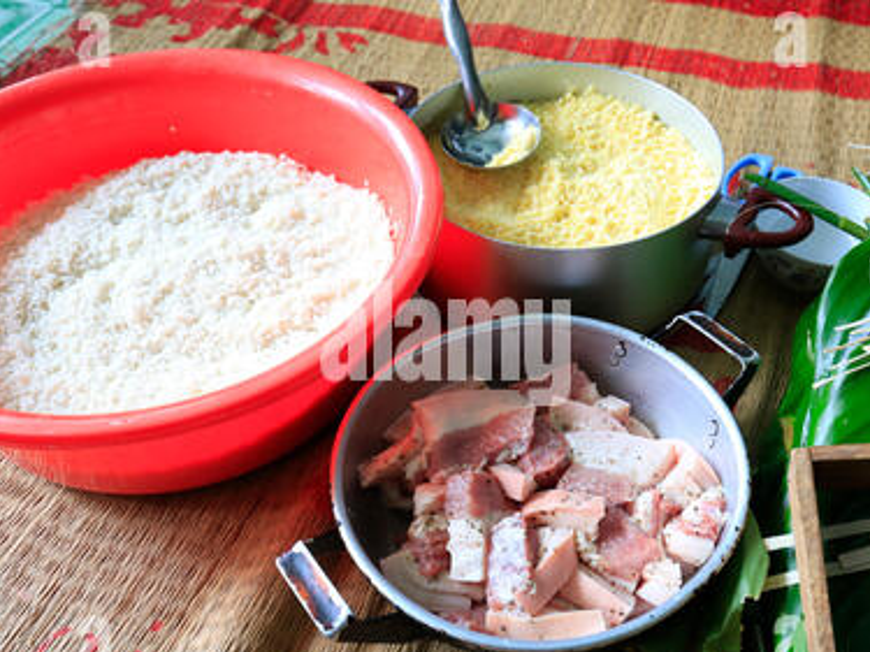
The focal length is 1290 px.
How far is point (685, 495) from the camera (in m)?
0.761
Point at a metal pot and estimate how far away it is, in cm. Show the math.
Pixel: (613, 374)
Endpoints: (284, 574), (757, 360)
Size in pixels = sqrt((757 - 284)^2 + (574 - 360)^2) = 519 px
True size ≈ 31.9 cm
Depth = focal length * true size / size in pixels = 1290 * 31.9 / 519 = 79.3 cm
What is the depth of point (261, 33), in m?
1.173
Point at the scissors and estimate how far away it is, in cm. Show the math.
Pixel: (736, 263)
Endpoints: (711, 314), (762, 156)
Size in pixels = sqrt((762 - 711)^2 + (314 - 156)^2) = 166 px
True size ≈ 12.0 cm
Depth = focal length * true size / size in pixels = 1290 * 12.0 / 166 = 93.3 cm
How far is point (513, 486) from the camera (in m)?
0.769
